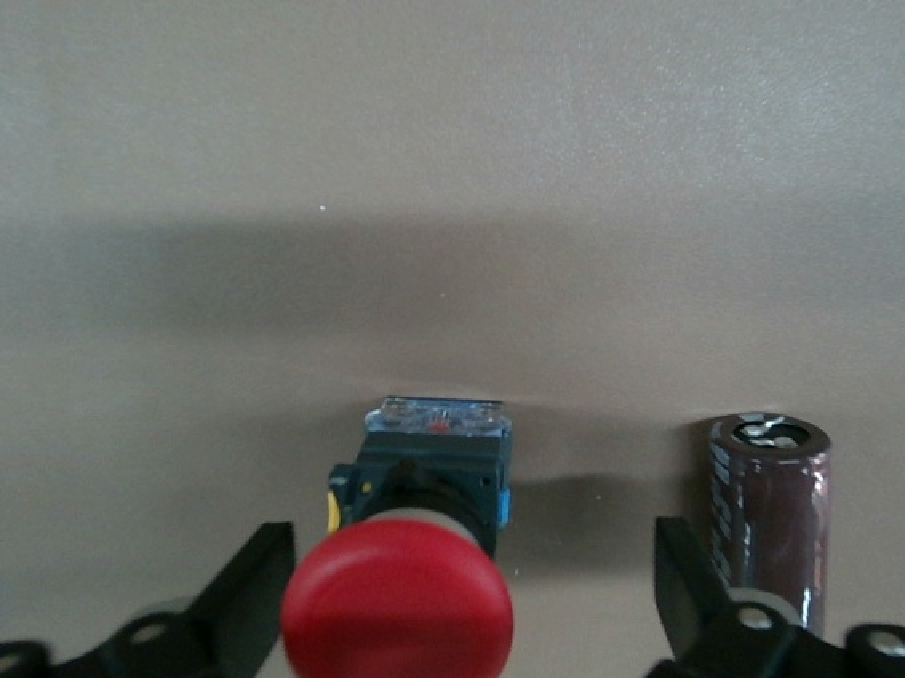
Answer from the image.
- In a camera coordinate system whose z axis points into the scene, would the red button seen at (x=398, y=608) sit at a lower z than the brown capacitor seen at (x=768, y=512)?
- Yes
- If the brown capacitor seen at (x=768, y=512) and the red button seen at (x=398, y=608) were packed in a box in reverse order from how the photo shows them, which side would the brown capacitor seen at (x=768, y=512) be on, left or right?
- Left
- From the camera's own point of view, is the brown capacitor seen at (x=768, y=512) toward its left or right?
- Right
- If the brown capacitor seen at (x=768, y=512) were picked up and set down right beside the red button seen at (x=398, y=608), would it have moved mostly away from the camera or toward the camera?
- Toward the camera
